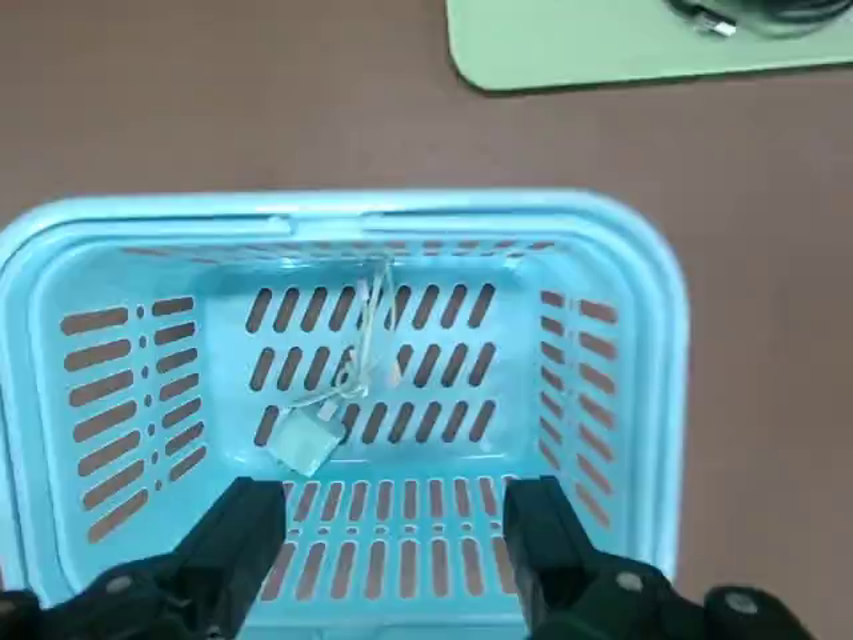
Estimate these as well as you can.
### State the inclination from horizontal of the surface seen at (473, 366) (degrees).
1 degree

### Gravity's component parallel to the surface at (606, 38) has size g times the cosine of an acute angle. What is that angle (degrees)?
89 degrees

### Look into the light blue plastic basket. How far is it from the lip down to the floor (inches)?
7 inches

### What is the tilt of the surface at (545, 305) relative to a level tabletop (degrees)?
84 degrees

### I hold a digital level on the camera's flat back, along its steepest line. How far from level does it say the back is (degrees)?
8 degrees

